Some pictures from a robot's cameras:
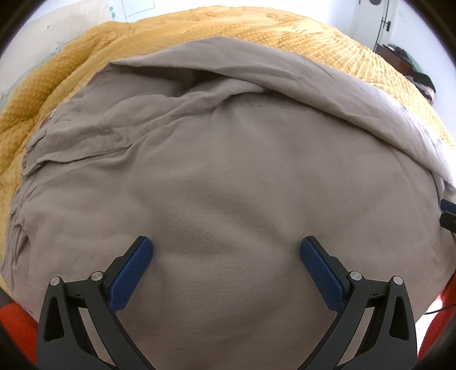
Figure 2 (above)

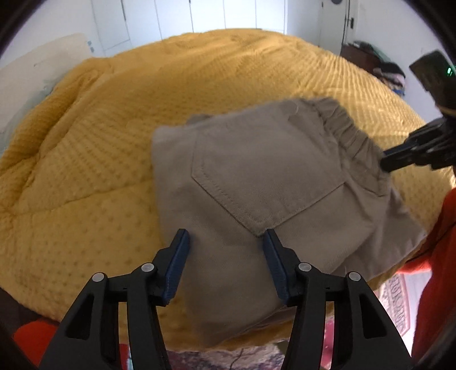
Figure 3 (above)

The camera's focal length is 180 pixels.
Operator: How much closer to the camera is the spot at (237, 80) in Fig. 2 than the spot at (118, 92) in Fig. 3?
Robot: 26.0cm
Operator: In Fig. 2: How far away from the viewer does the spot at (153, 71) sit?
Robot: 19.3cm
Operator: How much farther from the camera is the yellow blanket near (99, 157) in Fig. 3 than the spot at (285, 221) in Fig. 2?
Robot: 15.1cm
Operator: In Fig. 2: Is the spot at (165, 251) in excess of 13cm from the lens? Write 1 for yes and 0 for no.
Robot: 0
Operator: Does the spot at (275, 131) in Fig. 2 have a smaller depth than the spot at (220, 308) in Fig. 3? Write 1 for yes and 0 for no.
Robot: 0
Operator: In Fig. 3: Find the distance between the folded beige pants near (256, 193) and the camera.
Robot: 13.1cm
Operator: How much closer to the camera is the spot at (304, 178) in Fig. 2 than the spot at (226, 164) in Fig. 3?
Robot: 3.4cm
